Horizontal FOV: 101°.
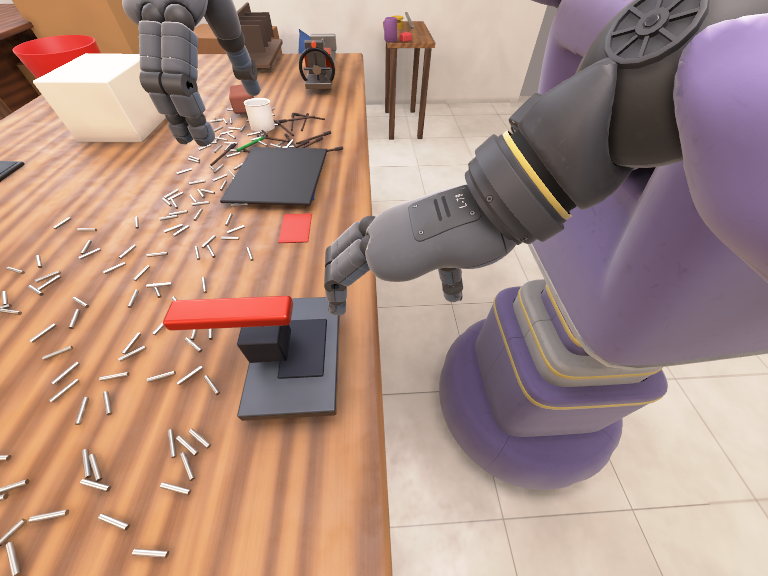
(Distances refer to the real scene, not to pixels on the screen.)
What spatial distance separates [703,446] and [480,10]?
296.9 centimetres

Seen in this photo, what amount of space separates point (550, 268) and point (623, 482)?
0.918 metres

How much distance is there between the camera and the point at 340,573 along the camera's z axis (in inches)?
12.72

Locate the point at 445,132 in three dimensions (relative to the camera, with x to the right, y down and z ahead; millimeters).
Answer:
(490, -1240, 2533)

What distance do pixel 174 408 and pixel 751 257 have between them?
21.39 inches

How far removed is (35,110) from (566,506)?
2075 millimetres

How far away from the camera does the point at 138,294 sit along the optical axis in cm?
54.7

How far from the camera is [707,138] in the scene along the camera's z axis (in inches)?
4.18

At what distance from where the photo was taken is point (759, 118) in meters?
0.095

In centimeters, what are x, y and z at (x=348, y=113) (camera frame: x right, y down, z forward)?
(-11.3, -55.7, 101.4)

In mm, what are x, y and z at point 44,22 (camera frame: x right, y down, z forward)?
(-1744, -1364, 1632)

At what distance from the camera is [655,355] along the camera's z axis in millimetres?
436

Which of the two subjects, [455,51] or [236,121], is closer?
[236,121]

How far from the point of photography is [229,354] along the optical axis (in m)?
0.477

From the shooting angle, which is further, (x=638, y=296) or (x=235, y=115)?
(x=235, y=115)

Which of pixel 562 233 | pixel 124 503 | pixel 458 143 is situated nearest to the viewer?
pixel 124 503

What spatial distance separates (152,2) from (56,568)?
0.526 metres

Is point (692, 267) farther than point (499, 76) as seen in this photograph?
No

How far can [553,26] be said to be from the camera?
44.5 cm

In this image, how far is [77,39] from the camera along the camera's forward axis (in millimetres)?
1097

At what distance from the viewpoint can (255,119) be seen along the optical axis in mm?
894

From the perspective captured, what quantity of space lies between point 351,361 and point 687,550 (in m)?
1.204

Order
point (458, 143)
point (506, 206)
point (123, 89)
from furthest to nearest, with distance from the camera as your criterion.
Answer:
point (458, 143) → point (123, 89) → point (506, 206)
